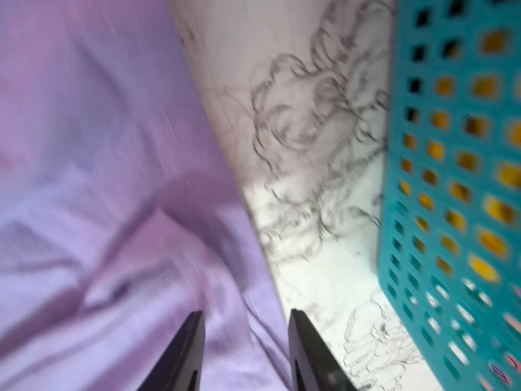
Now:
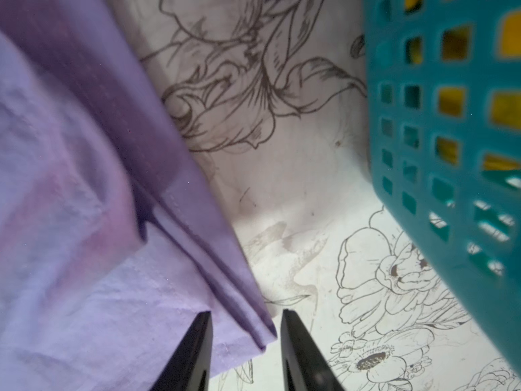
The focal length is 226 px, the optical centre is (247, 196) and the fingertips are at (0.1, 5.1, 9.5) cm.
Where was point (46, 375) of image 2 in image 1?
out of view
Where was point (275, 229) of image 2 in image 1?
[310, 307]
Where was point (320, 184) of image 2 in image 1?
[343, 278]
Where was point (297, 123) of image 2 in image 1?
[334, 244]
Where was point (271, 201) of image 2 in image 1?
[311, 291]
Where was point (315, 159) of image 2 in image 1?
[343, 263]
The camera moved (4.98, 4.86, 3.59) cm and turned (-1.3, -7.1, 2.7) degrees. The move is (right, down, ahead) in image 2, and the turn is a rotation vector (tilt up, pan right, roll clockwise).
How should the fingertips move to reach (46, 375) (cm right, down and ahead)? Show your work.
Match in image 1: out of view, so can't triangulate
Depth by eye ≈ 10.5 cm
Right of the camera ≈ -9.3 cm
Down from the camera ≈ 7.7 cm
From the fingertips = (right, down, depth) - fingertips = (-9.3, 7.7, 10.5) - (0.1, 5.1, 9.5) = (-9.4, 2.6, 1.0) cm
Between the fingers? no
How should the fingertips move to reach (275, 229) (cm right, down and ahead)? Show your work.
Match in image 1: (310, 307)
Lens distortion: small, but non-square pixels can throw off triangulation
Depth by eye ≈ 11.0 cm
Right of the camera = (x - centre x) · depth / focal length = (275 - 247) · 11.0 / 226 = 1.4 cm
Down from the camera = (y - centre y) · depth / focal length = (229 - 196) · 11.0 / 226 = 1.6 cm
From the fingertips = (right, down, depth) - fingertips = (1.4, 1.6, 11.0) - (0.1, 5.1, 9.5) = (1.3, -3.5, 1.5) cm
Between the fingers? no
